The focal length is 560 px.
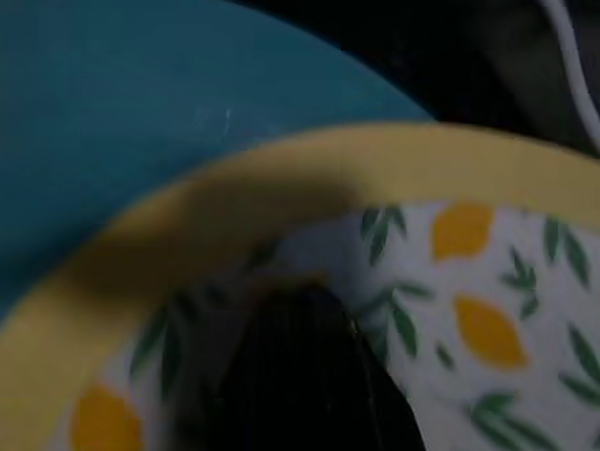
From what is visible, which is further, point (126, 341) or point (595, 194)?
point (595, 194)

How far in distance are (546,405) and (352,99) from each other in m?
0.073

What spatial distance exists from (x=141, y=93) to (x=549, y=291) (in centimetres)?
9.2

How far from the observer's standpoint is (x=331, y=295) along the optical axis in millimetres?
96

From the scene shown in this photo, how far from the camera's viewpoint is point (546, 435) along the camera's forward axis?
110 millimetres

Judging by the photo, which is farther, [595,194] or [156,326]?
[595,194]

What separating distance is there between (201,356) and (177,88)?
5.4 cm

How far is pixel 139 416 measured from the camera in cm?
8.9

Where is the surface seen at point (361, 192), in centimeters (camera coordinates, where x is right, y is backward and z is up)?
(1.2, -11.0, 0.7)

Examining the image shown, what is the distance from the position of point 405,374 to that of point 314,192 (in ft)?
0.124

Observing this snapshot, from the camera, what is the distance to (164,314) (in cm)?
9.3

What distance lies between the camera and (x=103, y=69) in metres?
0.107

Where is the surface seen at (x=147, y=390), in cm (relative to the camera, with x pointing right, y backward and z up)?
(-2.5, -9.0, -2.7)

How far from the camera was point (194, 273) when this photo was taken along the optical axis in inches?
3.78

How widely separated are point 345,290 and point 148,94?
0.179 feet

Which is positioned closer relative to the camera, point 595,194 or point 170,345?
point 170,345

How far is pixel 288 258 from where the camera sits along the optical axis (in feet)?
0.337

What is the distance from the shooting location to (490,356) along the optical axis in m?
0.110

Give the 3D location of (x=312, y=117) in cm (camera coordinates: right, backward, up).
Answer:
(0.3, -11.9, 2.3)

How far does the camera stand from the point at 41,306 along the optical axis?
0.087 m
